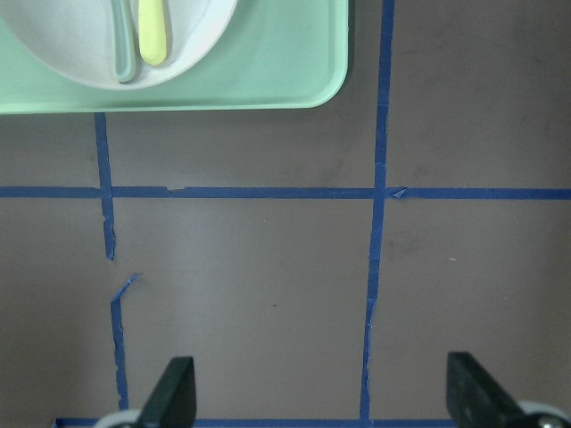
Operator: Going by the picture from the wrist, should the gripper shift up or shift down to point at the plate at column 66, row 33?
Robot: up
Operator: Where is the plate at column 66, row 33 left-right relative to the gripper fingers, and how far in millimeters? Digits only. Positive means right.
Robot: -193
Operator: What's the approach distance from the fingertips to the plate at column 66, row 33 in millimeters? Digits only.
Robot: 193
